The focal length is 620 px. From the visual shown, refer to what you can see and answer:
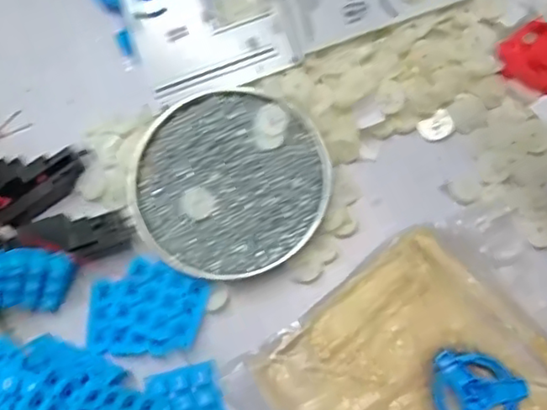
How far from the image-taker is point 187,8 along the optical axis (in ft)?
1.56

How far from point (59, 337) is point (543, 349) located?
0.32m

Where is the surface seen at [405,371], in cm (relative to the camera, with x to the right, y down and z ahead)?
(8.3, 10.5, 39.3)

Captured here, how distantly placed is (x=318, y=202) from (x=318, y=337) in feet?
0.30

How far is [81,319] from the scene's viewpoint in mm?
442

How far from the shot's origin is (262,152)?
1.443 ft

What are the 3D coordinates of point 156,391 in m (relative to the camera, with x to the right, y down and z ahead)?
(-0.078, 0.124, 0.415)

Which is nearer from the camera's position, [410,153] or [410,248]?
[410,248]

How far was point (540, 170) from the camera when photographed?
1.452ft

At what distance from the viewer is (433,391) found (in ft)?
1.28

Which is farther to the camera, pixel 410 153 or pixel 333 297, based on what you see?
pixel 410 153

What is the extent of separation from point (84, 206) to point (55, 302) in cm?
7.2

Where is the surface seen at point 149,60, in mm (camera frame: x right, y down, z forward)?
(-94, -111, 475)

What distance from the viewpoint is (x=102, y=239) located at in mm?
421

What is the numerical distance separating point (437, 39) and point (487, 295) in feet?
0.66

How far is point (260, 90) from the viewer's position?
1.463ft

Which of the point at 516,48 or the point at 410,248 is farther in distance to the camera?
the point at 516,48

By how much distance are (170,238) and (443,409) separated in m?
0.21

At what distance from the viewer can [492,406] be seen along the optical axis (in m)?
0.39

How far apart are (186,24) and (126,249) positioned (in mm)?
176

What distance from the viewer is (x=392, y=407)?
0.39 m
